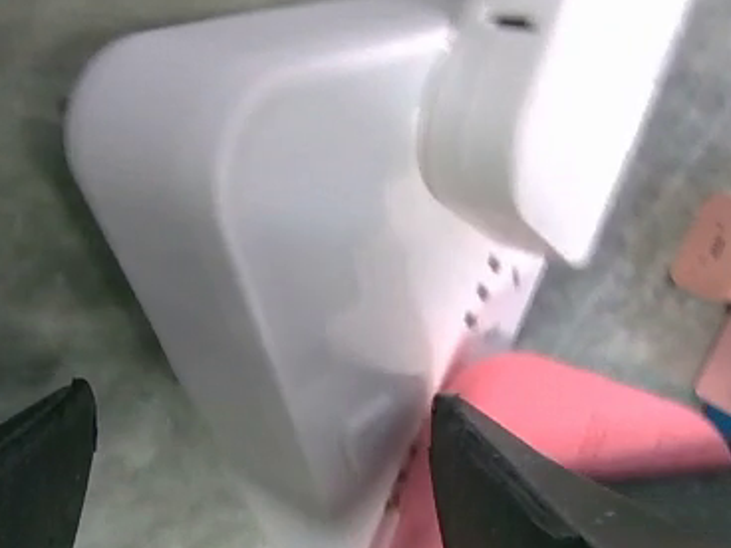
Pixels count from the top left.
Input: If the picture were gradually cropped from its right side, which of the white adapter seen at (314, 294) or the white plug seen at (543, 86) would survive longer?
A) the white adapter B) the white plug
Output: A
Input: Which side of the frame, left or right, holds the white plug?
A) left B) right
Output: B
